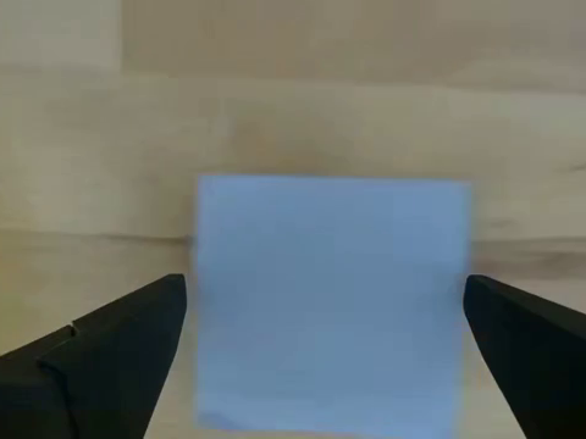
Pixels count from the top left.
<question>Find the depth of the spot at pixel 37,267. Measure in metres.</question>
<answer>0.123 metres</answer>
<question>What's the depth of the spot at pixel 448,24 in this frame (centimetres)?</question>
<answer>11.9 centimetres</answer>
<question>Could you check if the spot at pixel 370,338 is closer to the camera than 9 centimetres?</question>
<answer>no</answer>
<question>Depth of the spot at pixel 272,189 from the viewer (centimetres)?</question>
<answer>11.5 centimetres</answer>
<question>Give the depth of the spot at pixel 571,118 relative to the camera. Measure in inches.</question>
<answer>4.9 inches</answer>
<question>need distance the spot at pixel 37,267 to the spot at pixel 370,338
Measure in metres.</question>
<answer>0.106 metres</answer>
